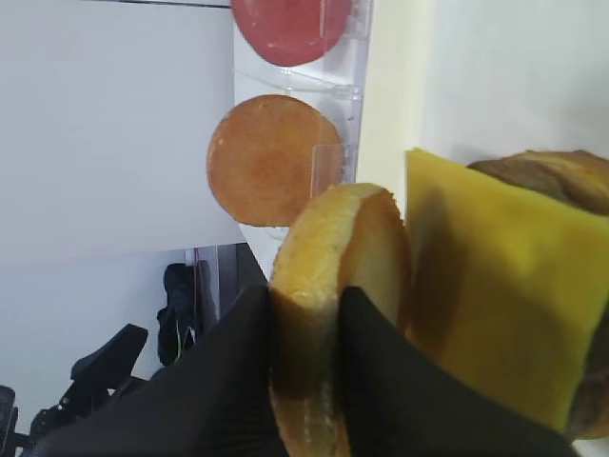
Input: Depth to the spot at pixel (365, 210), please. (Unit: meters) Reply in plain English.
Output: The spot at pixel (365, 210) appears at a camera distance of 0.131m.
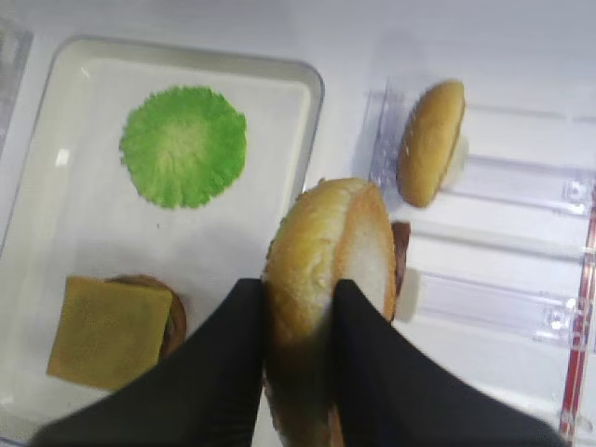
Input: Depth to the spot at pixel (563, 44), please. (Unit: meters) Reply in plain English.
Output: The spot at pixel (563, 44) appears at a camera distance of 0.367m.
